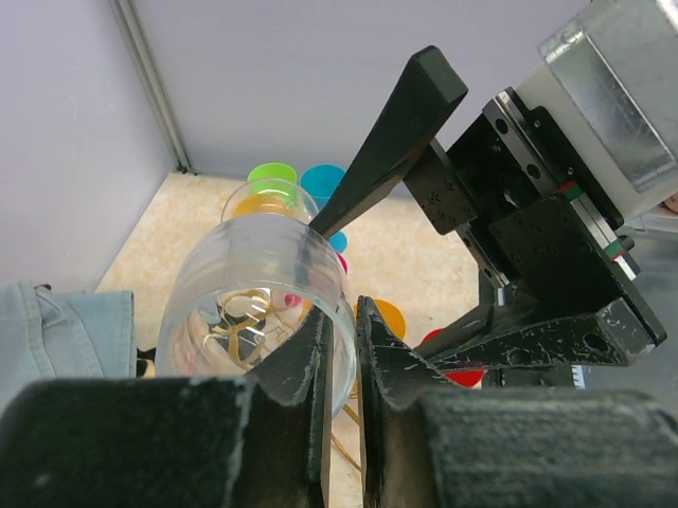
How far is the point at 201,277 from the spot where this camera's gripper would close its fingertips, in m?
0.052

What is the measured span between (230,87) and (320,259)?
0.799m

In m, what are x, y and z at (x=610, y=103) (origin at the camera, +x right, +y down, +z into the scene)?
(0.077, -0.044, 0.119)

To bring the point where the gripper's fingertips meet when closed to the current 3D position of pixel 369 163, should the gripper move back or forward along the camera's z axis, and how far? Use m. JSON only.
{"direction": "forward", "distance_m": 0.026}

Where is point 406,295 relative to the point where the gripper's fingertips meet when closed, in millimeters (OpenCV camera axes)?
(112, 56, 609)

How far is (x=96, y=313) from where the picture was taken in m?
0.530

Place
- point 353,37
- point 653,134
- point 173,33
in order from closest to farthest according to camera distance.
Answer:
1. point 653,134
2. point 353,37
3. point 173,33

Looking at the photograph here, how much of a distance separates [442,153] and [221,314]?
117mm

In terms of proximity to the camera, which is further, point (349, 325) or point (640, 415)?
point (349, 325)

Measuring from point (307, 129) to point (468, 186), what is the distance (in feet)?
2.459

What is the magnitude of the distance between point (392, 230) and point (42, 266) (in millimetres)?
620

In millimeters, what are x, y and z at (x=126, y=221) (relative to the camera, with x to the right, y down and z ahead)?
(-449, -68, 847)

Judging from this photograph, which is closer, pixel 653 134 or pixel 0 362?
pixel 653 134

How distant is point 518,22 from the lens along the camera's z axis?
0.651m

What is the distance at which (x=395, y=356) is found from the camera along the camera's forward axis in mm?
92

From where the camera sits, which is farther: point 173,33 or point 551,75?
point 173,33

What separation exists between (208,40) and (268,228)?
76.0 cm

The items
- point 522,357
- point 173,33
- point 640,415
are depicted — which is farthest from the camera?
point 173,33

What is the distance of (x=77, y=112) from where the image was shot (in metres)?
0.685

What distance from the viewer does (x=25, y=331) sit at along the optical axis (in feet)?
1.540

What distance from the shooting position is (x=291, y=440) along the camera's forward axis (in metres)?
0.050

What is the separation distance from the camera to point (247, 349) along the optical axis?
0.157m

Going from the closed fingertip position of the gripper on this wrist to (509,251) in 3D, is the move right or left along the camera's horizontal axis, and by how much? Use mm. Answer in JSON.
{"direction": "right", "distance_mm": 69}

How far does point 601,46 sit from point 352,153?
82.3cm

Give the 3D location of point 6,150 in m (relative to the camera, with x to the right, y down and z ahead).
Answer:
(-0.473, -0.146, 0.574)

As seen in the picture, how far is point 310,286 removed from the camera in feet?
0.418

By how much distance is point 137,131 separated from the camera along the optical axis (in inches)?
32.92
